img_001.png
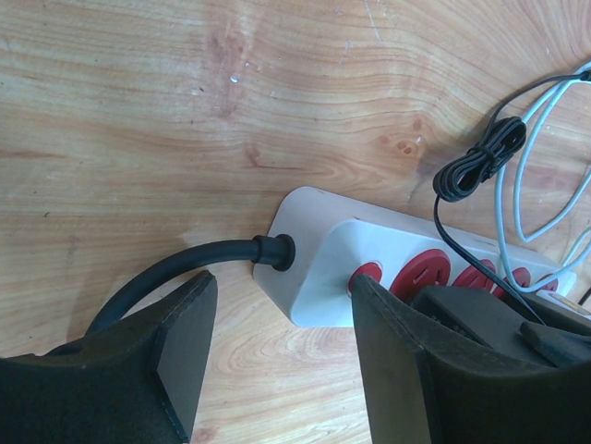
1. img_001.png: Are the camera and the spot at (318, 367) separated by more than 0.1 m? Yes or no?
yes
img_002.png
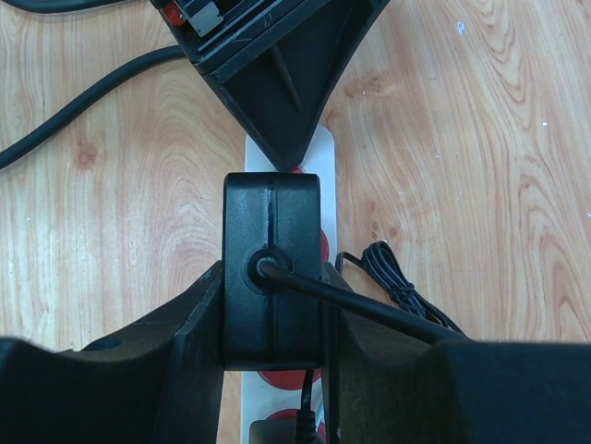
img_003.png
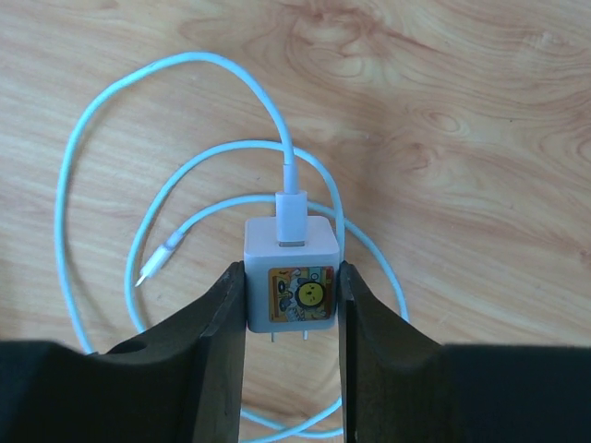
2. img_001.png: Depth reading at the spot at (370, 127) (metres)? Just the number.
0.160
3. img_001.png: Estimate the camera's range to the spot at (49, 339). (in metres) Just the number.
0.128
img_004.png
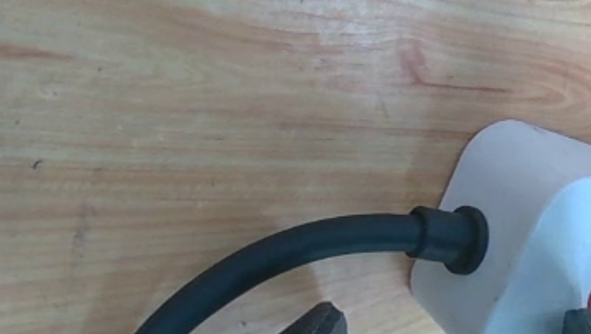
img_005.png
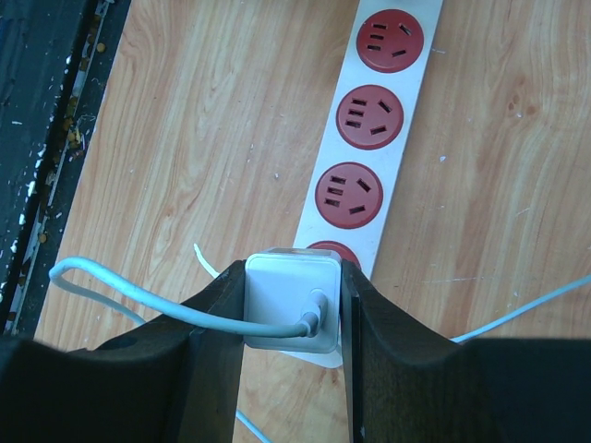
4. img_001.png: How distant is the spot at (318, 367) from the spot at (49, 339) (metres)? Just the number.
0.137
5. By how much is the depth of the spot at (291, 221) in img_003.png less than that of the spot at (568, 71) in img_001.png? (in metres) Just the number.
0.082
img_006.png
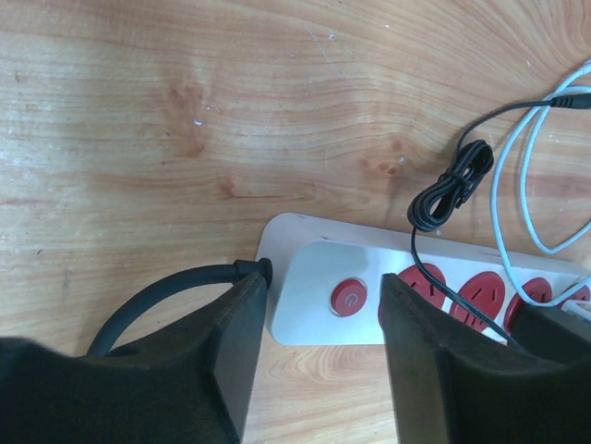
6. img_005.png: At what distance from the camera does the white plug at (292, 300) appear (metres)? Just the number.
0.126
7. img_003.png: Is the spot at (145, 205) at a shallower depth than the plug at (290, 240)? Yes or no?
no
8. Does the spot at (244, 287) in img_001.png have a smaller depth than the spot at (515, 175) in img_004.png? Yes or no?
no
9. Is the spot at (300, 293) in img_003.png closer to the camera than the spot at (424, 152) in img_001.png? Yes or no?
yes
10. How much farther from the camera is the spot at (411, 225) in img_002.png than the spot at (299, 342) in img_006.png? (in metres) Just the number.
0.076
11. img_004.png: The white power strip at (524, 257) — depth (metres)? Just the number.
0.129
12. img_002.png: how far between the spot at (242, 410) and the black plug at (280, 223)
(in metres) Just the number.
0.099
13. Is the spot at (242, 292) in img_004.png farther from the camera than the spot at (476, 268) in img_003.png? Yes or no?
no
